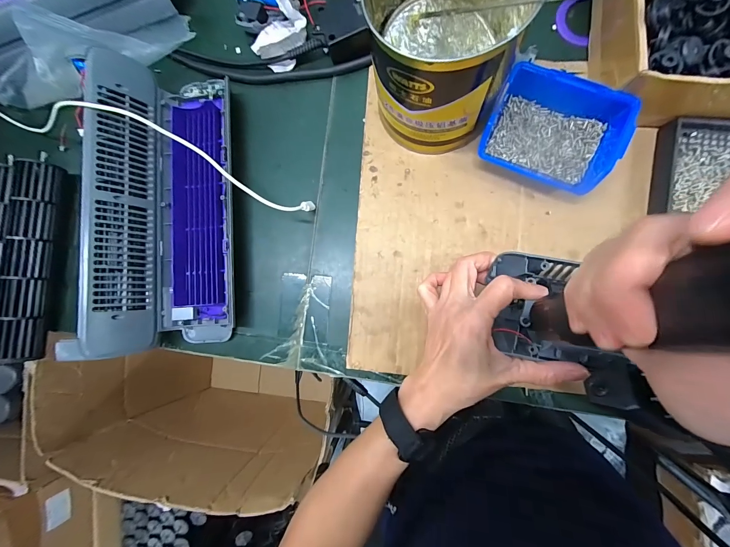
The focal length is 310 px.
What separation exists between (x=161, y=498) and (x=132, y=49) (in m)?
0.662

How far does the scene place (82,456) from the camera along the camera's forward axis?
576 mm

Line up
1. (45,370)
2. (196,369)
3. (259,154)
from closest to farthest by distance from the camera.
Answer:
(259,154)
(45,370)
(196,369)

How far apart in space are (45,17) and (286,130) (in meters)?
0.220

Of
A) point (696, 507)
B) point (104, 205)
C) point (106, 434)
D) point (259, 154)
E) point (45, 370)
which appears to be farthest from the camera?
point (106, 434)

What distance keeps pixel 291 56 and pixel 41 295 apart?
0.386m

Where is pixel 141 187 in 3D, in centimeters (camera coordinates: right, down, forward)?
(-23.2, -9.0, 31.9)

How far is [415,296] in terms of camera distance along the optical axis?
0.314 m

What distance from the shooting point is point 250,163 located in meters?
0.347

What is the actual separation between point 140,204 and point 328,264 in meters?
0.202

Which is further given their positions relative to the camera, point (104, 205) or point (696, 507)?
point (696, 507)

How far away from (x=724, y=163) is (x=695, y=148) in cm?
2.6

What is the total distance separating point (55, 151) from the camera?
377mm

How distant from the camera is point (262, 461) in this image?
0.649 meters

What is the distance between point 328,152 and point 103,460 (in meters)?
0.719

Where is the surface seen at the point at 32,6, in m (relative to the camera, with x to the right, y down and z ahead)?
(-0.289, -0.231, 0.266)

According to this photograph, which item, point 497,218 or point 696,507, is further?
point 696,507

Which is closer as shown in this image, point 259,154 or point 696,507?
point 259,154

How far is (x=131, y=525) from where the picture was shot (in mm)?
776

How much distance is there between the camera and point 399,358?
30.9 cm

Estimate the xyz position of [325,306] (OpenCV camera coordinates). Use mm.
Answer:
(-41, 35, 325)

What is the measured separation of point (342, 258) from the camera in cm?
32.9

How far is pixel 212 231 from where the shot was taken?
337mm
